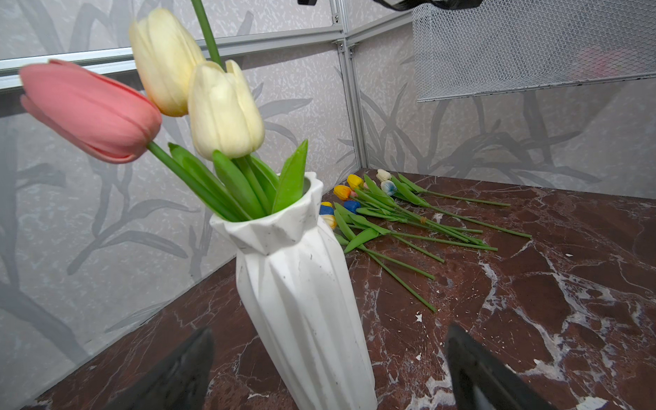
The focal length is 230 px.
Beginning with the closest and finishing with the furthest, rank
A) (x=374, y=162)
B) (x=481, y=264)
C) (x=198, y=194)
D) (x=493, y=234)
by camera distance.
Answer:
1. (x=198, y=194)
2. (x=481, y=264)
3. (x=493, y=234)
4. (x=374, y=162)

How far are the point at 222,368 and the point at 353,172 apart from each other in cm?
66.7

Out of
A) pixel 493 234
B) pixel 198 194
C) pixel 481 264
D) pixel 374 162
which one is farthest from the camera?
pixel 374 162

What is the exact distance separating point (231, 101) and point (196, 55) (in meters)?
0.034

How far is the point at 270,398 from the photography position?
27.8 cm

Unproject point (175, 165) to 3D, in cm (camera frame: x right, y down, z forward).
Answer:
(-8.4, -2.0, 12.9)

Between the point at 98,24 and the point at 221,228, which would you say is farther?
the point at 98,24

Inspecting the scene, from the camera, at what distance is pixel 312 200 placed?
0.139 metres

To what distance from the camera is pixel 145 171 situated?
1.442 ft

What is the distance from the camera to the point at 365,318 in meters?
0.337

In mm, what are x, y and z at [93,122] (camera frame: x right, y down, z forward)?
(-98, -32, 99)

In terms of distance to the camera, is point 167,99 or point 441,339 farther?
point 441,339

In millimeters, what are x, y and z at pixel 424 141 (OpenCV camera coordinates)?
(283, -173, 690)

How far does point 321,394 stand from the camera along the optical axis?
0.180m

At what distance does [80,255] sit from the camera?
0.395m

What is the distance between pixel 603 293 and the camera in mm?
290

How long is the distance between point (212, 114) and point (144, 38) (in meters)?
0.048

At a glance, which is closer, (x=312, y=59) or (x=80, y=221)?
(x=80, y=221)

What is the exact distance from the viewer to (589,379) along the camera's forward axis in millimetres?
227

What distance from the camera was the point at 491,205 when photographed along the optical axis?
1.589ft

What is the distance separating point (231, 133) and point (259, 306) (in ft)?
0.314

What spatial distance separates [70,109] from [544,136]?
2.326 feet

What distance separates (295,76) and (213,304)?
1.789 feet
